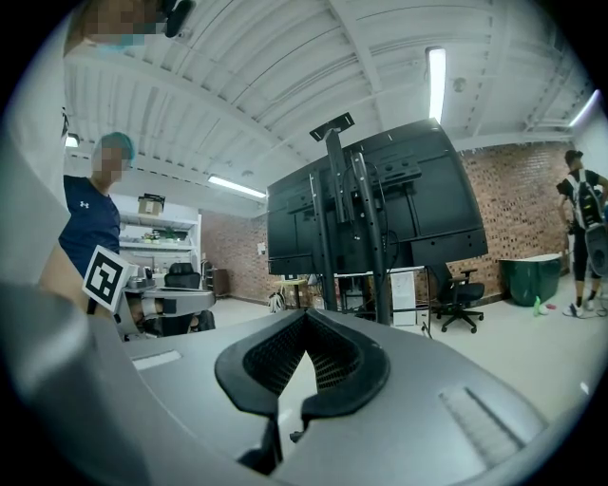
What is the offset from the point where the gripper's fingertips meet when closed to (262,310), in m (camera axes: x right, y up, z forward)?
(-1.033, -1.563, 2.937)

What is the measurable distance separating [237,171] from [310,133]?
7.424ft

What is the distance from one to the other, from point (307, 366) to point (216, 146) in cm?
304.4

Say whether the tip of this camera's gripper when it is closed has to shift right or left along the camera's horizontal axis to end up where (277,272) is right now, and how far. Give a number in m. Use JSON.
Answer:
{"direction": "left", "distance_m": 0.180}

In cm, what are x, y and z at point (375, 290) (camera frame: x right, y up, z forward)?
(24.2, -17.8, 46.9)

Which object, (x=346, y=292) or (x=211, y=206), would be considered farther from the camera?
(x=211, y=206)

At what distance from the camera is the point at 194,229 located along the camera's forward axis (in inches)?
83.54

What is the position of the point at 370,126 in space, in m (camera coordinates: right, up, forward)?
(0.949, 1.721, 1.717)

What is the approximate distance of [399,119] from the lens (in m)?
1.395

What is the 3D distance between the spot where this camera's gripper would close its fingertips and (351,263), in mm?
537

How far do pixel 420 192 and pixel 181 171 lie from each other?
3.240 meters

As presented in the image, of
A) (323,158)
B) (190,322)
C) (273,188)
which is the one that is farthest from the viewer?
(273,188)

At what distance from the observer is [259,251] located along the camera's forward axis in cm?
363.7

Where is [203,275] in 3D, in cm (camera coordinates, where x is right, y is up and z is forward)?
(-397.2, -132.9, 471.1)

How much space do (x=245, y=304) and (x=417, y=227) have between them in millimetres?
4219

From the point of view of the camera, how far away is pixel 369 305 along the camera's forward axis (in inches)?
79.32

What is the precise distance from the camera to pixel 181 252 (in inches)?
85.34

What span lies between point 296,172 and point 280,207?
0.262m

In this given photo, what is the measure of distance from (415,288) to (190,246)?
11.516ft

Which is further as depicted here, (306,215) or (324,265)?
(306,215)

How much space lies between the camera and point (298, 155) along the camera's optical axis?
227.4cm

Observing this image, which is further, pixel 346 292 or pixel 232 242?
pixel 232 242

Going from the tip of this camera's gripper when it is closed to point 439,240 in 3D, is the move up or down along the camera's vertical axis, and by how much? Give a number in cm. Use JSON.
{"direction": "up", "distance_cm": 5.5}

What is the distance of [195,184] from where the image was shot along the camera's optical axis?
241.8cm

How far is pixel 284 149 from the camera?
1973 millimetres

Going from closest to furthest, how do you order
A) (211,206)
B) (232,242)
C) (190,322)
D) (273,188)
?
(190,322) → (273,188) → (211,206) → (232,242)

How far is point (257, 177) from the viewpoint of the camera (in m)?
2.563
